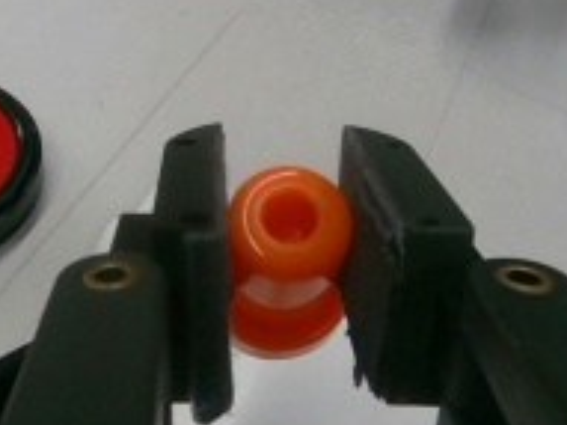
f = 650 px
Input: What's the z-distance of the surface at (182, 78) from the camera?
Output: 23.5 centimeters
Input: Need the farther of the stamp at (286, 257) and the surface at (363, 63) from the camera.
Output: the surface at (363, 63)
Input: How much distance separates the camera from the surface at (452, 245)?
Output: 8.1 centimeters
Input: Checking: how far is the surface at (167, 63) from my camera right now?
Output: 23.8 centimeters
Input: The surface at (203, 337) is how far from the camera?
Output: 8.0 centimeters
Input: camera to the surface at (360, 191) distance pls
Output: 9.7 centimeters
